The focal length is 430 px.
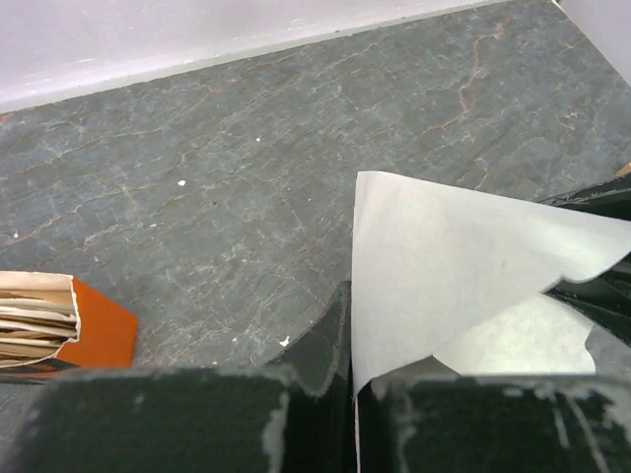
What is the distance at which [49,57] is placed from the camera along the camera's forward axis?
1.613ft

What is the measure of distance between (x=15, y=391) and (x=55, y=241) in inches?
5.37

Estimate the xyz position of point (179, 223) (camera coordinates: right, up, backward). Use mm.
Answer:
(-137, 14, -452)

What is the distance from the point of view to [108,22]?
1.581 feet

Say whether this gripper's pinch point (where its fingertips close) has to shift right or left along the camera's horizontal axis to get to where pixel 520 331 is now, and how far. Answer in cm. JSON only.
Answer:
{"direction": "right", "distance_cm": 5.0}

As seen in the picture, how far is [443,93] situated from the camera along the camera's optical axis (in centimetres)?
54.9

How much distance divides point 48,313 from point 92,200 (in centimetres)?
19.3

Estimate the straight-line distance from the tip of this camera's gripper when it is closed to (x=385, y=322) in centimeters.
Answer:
5.0

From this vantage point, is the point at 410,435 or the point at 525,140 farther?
the point at 525,140

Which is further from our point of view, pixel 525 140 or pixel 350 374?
pixel 525 140

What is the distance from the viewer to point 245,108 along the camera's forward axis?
20.37 inches

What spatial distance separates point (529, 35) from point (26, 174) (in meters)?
0.678

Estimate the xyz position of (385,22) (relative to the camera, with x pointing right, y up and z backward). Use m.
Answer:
(0.101, 0.305, -0.597)

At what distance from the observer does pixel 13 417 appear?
37.3 centimetres

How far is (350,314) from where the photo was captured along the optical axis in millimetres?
111

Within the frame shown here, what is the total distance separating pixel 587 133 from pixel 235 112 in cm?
46.0

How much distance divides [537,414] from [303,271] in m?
0.409

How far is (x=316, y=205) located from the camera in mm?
469

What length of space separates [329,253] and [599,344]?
30.1cm

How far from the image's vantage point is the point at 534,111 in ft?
1.795

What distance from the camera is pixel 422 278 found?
0.102 meters

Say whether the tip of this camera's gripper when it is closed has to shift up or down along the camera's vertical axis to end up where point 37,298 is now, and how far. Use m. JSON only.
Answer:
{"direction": "down", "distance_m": 0.021}

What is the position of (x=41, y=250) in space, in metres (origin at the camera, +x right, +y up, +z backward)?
(-0.258, -0.014, -0.433)

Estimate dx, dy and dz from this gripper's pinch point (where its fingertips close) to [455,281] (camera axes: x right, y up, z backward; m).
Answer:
(0.020, 0.008, 0.047)

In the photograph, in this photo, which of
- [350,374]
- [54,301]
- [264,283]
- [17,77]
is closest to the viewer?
[350,374]

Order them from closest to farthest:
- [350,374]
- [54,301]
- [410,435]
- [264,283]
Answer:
1. [410,435]
2. [350,374]
3. [54,301]
4. [264,283]

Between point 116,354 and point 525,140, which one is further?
point 525,140
